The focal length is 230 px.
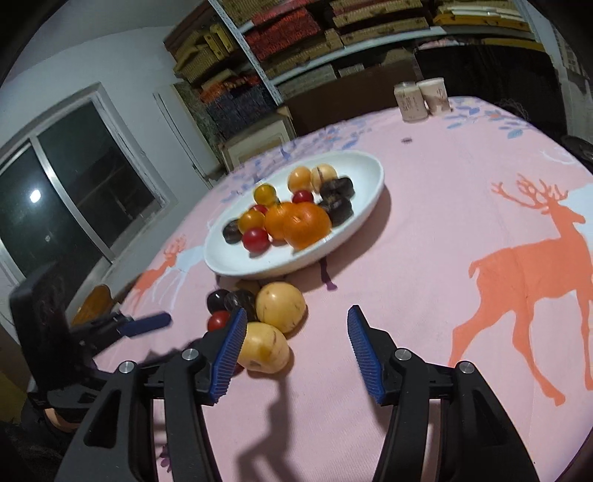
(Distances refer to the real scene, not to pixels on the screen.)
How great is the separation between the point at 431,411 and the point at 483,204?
7.60 inches

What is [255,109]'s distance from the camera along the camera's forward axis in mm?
1406

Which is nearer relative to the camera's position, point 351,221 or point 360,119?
point 351,221

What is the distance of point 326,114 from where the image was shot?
1.204m

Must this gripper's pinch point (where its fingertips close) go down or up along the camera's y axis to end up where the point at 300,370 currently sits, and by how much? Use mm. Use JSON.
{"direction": "down", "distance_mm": 49}

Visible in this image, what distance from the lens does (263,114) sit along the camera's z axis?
1416mm

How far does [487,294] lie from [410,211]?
12.3 cm

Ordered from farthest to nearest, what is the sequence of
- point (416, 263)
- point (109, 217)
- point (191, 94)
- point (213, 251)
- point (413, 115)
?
point (191, 94) > point (109, 217) > point (413, 115) > point (213, 251) > point (416, 263)

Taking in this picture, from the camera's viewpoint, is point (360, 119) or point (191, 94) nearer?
point (360, 119)

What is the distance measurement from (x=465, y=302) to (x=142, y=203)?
1665 millimetres

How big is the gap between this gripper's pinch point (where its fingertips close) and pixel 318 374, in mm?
51

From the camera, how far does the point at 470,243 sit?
0.151 metres

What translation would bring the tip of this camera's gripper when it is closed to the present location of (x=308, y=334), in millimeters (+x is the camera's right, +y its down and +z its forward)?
(7, 28, 43)

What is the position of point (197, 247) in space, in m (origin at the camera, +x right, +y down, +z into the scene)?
(-0.192, -0.010, 0.406)

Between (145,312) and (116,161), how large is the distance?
140.3 cm

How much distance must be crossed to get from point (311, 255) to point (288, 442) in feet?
0.476

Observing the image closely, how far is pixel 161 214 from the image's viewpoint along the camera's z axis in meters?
1.295

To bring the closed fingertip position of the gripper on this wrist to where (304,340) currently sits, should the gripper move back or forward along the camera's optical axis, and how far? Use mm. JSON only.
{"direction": "forward", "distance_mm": 40}

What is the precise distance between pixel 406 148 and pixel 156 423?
51.2cm

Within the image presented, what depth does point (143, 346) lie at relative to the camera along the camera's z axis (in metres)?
0.257

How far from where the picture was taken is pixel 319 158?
14.05 inches

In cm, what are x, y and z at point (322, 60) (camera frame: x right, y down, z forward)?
(14.2, -113.4, 98.2)

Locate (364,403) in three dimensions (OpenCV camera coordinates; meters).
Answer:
(0.040, 0.091, 0.112)

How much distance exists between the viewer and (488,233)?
146 mm

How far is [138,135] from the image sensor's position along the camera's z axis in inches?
43.25

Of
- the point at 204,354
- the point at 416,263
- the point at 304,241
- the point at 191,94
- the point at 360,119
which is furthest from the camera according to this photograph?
the point at 191,94

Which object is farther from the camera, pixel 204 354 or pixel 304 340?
pixel 304 340
